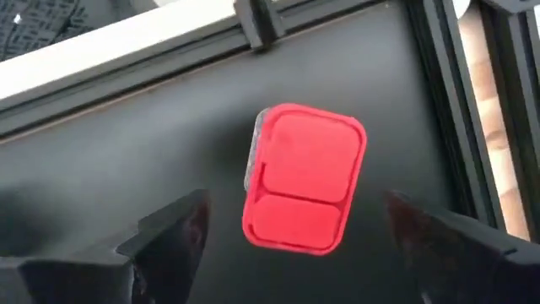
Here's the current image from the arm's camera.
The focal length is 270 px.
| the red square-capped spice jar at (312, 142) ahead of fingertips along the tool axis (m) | 0.02 |
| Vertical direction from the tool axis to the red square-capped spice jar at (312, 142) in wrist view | up |
